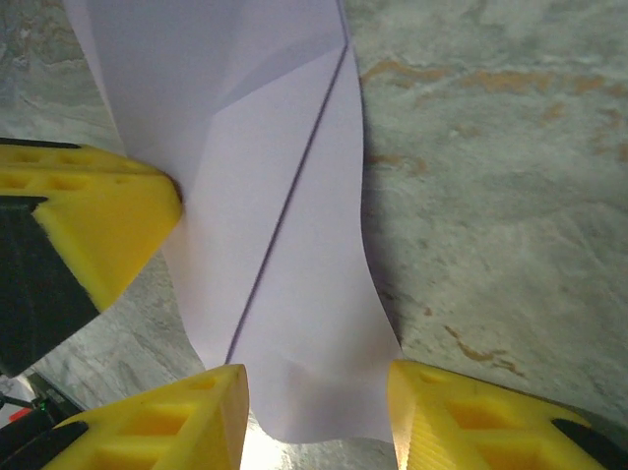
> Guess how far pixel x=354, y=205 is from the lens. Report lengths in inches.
Roughly 3.3 inches.
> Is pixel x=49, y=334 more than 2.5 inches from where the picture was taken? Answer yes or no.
yes
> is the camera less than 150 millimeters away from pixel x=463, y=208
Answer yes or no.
yes
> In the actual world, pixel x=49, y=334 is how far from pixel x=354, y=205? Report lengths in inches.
approx 3.6 inches
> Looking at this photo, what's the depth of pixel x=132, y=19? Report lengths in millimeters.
Around 111 millimeters.
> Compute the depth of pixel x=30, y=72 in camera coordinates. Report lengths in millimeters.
About 169 millimeters.
